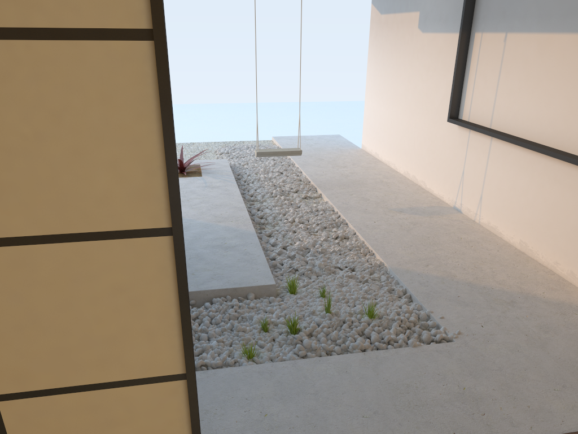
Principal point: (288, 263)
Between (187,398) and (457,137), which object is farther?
(457,137)

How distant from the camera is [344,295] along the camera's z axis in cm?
310

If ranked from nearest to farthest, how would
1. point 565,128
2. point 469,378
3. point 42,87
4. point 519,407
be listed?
point 42,87 < point 519,407 < point 469,378 < point 565,128

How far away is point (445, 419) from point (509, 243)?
2.19 meters

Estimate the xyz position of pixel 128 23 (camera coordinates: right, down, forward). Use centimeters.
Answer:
(-20, -29, 61)

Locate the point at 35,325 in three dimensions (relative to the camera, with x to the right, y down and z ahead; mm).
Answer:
(-378, 91, 744)

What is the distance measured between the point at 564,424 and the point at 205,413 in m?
1.50

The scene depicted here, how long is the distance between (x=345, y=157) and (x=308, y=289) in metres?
3.65

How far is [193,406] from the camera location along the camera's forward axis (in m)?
0.84

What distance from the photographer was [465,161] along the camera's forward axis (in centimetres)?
436

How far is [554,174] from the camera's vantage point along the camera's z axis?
10.9 ft

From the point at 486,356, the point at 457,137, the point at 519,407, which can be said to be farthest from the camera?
the point at 457,137

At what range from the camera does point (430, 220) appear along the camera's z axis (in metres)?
4.31

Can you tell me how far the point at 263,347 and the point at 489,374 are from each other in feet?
3.66

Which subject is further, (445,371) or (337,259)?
(337,259)

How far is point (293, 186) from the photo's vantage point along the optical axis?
5.26 meters

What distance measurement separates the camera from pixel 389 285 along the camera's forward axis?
326 centimetres

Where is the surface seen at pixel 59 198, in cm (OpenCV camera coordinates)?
(-31, -9, 67)

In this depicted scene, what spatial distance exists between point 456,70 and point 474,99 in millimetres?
308

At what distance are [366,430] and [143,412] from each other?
4.50 feet

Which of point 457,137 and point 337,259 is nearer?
point 337,259

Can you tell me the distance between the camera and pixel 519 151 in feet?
12.0

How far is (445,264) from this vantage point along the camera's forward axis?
3.49 metres
